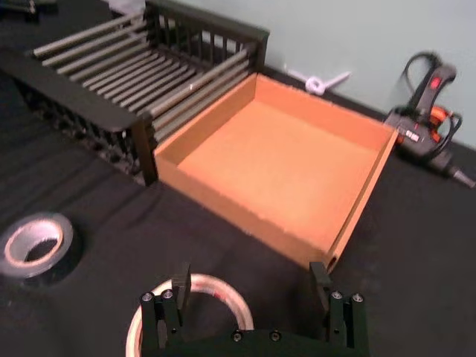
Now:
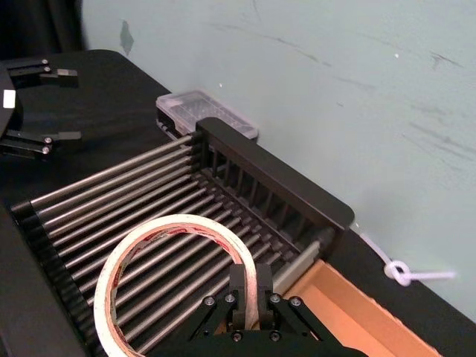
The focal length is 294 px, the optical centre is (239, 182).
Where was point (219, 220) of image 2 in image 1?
[178, 73]
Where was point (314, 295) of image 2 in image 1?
[255, 105]
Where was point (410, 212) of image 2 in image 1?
[314, 35]
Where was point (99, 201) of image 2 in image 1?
[81, 63]
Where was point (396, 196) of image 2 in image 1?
[303, 26]
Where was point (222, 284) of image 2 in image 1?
[187, 104]
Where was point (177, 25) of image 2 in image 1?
out of view
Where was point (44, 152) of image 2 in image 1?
[30, 10]
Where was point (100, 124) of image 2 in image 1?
[63, 33]
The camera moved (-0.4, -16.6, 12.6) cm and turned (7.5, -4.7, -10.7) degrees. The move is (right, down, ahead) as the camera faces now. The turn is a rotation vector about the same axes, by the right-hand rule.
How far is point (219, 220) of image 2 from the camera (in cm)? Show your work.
Match in image 1: (178, 73)
Lens distortion: small
With the camera's turn undone = (178, 73) rotated by (-7.5, 4.7, 10.7) degrees = (221, 109)
Parallax in y = 109 - 220 = -111 px
Pixels from centre = 109 - 182 = -73 px
Depth = (focal length * move down - pixels from centre * move ahead) / parallax = (294 * (-16.6) - (-73) * 12.6) / (-111) = (-4880.4 - (-919.8)) / (-111) = -3960.6 / (-111) = 35.7 cm
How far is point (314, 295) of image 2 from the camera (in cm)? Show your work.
Match in image 1: (255, 105)
Lens distortion: small
With the camera's turn undone = (255, 105) rotated by (-7.5, 4.7, 10.7) degrees = (289, 151)
Parallax in y = 151 - 295 = -144 px
Pixels from centre = 151 - 182 = -31 px
Depth = (focal length * move down - pixels from centre * move ahead) / parallax = (294 * (-16.6) - (-31) * 12.6) / (-144) = (-4880.4 - (-390.6)) / (-144) = -4489.8 / (-144) = 31.2 cm
